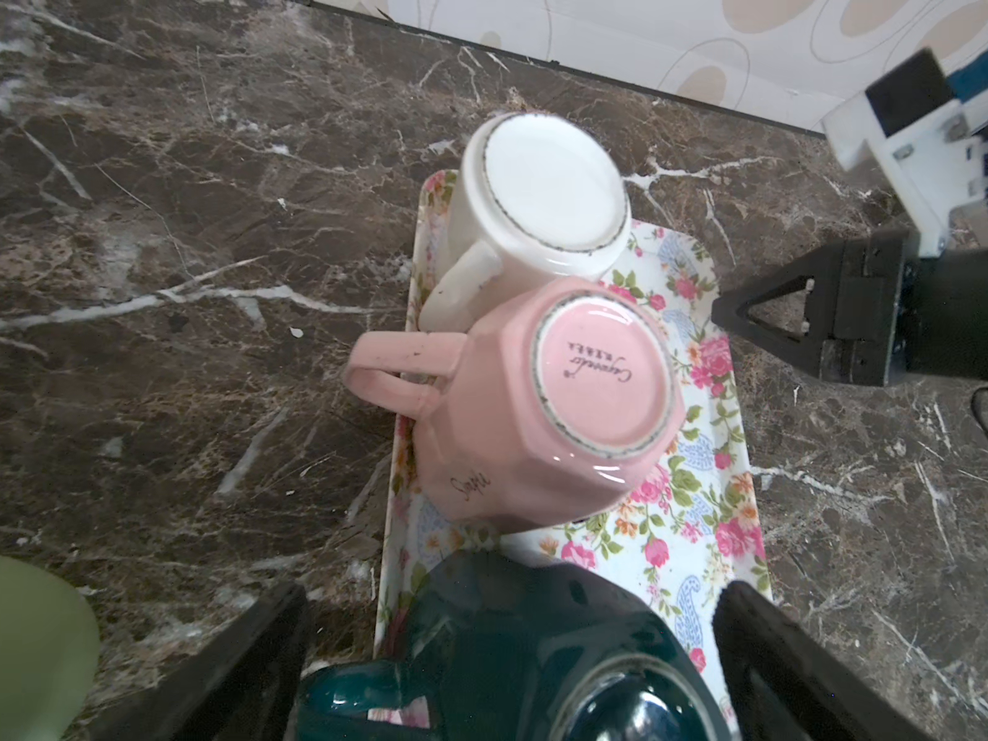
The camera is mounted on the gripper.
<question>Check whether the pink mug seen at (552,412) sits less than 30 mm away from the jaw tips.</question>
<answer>no</answer>
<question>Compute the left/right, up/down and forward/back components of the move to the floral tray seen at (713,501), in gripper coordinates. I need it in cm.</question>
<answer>right 12.7 cm, down 9.4 cm, forward 13.2 cm</answer>
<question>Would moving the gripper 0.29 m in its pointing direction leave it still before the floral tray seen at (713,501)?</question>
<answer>no</answer>
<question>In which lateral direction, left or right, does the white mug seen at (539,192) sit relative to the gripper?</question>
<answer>right</answer>
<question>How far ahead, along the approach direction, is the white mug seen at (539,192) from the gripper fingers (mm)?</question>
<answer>~123 mm</answer>
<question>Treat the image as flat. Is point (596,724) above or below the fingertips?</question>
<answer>below</answer>
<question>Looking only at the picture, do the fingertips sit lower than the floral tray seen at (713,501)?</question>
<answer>yes</answer>
